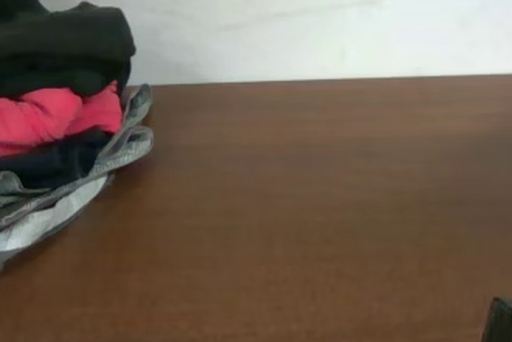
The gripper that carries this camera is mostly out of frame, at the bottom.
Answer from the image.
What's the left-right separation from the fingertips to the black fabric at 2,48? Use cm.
17.8 left
